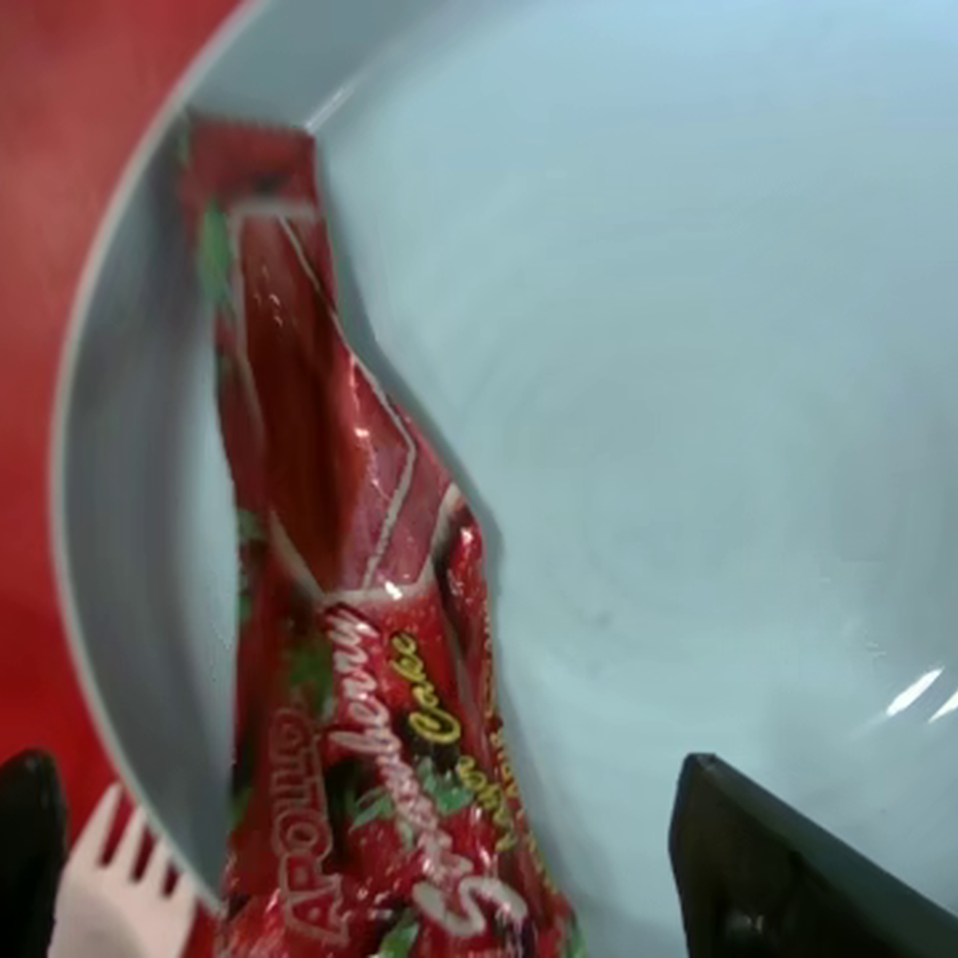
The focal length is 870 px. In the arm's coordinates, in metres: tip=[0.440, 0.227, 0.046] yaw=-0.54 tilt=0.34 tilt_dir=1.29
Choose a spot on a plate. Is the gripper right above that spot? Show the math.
Plate: pixel (786, 251)
Going straight down, the gripper lands at: (386, 694)
Gap right in the picture ≈ 0.057 m
Gap up in the picture ≈ 0.064 m
Picture right, in the arm's axes = (cos(yaw), sin(yaw)) = (cos(-0.54), sin(-0.54)) = (0.858, -0.514)
Picture up, in the arm's axes = (-sin(yaw), cos(yaw)) = (0.514, 0.858)
Move = gap right × picture right + gap up × picture up = 0.057 × (0.858, -0.514) + 0.064 × (0.514, 0.858) = (0.082, 0.026) m
Goal = tip + move = (0.440, 0.227) + (0.082, 0.026) = (0.522, 0.253) m
Length of the move = √(0.082² + 0.026²) = 0.086 m
Lined up (within 0.02 m)? 0.086 ≥ 0.02, so no
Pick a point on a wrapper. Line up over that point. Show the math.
Wrapper: pixel (384, 855)
Going straight down, the gripper lands at: (386, 694)
Gap right in the picture ≈ 0.000 m
Gap up in the picture ≈ -0.023 m
Picture right, in the arm's axes = (cos(yaw), sin(yaw)) = (cos(-0.54), sin(-0.54)) = (0.858, -0.514)
Picture up, in the arm's axes = (-sin(yaw), cos(yaw)) = (0.514, 0.858)
Move = gap right × picture right + gap up × picture up = 0.000 × (0.858, -0.514) + (-0.023) × (0.514, 0.858) = (-0.012, -0.020) m
Goal = tip + move = (0.440, 0.227) + (-0.012, -0.020) = (0.428, 0.207) m
Length of the move = √((-0.012)² + (-0.020)²) = 0.023 m
Lined up already (within 0.02 m)? 0.023 ≥ 0.02, so no
